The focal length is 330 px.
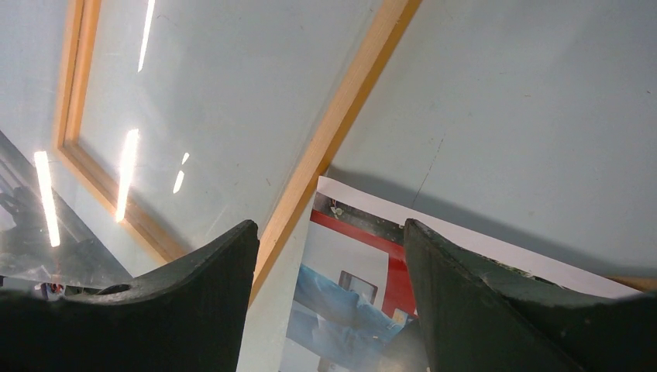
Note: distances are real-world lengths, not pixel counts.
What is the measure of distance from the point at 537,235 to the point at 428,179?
0.241ft

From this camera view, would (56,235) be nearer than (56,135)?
No

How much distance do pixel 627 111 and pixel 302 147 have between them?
202 millimetres

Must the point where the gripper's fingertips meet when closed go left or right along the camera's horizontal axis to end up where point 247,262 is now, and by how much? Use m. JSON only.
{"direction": "left", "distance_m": 0.032}

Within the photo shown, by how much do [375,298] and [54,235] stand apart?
0.50 meters

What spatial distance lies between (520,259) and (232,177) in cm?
23.9

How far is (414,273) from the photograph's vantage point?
0.13m

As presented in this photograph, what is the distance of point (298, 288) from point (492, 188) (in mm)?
178

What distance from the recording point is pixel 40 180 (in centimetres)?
48.4

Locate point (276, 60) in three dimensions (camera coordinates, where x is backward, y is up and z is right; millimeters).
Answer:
(-262, 100, -43)

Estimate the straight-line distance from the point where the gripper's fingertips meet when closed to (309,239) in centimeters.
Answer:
13.1

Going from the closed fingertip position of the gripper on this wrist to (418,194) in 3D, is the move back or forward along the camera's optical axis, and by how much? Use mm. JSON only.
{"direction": "forward", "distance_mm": 81}

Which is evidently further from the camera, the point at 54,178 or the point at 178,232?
the point at 54,178

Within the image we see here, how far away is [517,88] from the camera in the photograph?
193 millimetres

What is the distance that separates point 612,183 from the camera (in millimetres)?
180

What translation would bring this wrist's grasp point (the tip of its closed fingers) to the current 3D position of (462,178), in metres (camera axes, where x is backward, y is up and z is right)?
(-0.066, 0.023, 0.085)

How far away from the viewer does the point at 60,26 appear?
38.7 cm

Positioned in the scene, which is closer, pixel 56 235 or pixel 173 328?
pixel 173 328

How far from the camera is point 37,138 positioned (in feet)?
1.53

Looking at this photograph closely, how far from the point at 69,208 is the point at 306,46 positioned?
0.43 meters

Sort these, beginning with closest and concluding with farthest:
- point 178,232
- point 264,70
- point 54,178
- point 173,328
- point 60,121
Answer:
point 173,328 < point 264,70 < point 178,232 < point 60,121 < point 54,178

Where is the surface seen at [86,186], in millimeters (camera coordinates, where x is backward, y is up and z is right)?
(-413, 2, -306)

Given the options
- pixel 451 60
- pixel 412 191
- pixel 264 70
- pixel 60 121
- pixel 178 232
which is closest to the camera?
pixel 451 60

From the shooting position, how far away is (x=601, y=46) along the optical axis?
172 mm

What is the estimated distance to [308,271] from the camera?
283 mm

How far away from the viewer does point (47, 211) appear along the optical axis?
19.31 inches

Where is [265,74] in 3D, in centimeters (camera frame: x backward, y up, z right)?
(-26.9, 9.2, -5.3)
